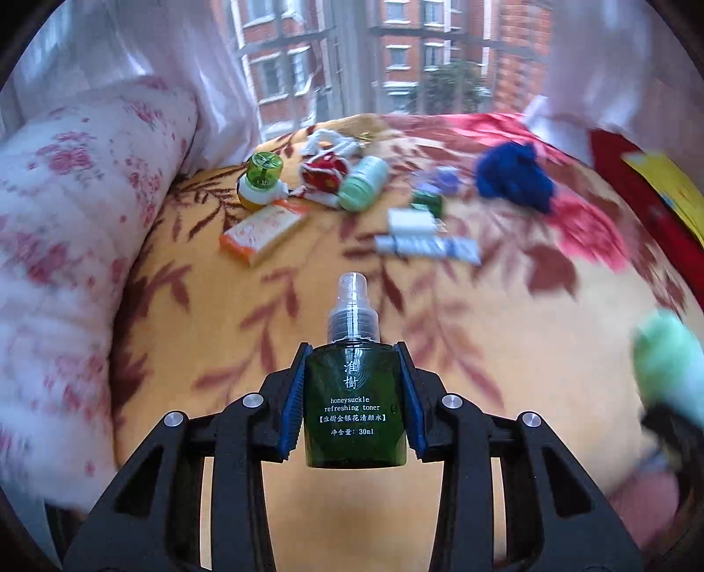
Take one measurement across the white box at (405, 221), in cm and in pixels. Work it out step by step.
True span ~ 5.8 cm
Edge pixels: (387, 221), (437, 221)
Span in pixels = 437 - 387 = 50 px
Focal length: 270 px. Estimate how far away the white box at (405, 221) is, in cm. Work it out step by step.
Depth = focal length * true span / span in pixels = 270 * 5.8 / 50 = 31.3 cm
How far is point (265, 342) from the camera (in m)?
0.242
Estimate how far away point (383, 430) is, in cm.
8.4
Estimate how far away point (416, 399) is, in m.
0.081
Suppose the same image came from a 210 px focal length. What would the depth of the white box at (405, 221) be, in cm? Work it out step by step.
Depth = focal length * true span / span in pixels = 210 * 5.8 / 50 = 24.4 cm
